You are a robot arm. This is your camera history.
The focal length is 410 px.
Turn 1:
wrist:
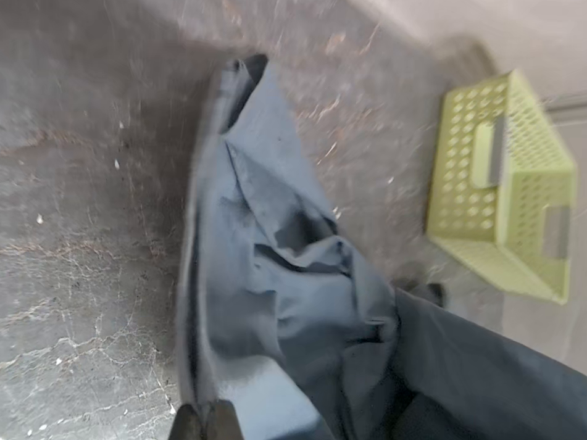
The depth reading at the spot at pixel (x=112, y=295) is 25.1 cm.
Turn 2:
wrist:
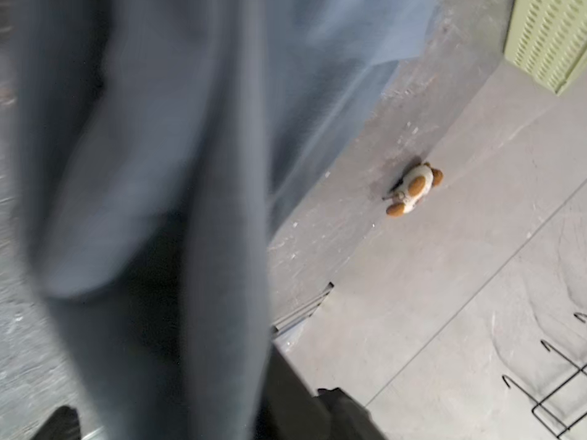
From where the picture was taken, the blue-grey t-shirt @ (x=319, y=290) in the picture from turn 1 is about 37.6 cm away.
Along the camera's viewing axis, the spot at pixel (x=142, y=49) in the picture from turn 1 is 26.4 cm out.
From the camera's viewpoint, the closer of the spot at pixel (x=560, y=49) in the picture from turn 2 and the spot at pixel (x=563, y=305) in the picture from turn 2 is the spot at pixel (x=560, y=49) in the picture from turn 2.
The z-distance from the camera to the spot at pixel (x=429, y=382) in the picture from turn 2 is 80.6 cm.
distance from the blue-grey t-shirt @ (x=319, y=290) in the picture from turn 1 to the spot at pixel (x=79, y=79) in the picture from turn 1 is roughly 25.0 cm
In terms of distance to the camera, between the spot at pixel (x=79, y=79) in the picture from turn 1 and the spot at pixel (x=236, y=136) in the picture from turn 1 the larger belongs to the spot at pixel (x=236, y=136) in the picture from turn 1.
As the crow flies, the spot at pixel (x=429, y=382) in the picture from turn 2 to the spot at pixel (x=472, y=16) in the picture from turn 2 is 59.1 cm.
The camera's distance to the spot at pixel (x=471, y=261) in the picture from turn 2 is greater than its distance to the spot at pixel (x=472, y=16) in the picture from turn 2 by 34.5 cm.
